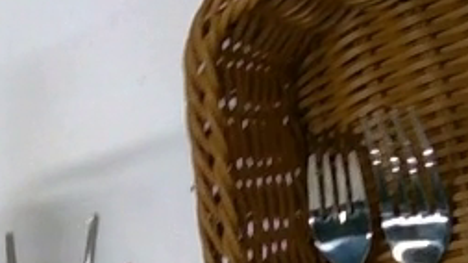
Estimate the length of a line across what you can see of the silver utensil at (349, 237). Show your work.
True size: about 2.2 cm
Edges: (316, 239), (371, 236)
Size in the image = sqrt((371 - 316)^2 + (239 - 236)^2) = 55 px
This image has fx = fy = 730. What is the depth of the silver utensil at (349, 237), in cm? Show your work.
Depth = focal length * true size / size in the image = 730 * 2.2 / 55 = 29.2 cm
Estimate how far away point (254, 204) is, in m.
0.279
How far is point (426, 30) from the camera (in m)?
0.277
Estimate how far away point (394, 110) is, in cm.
28.5
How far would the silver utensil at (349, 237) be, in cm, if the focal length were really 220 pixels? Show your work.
Depth = focal length * true size / size in the image = 220 * 2.2 / 55 = 8.8 cm
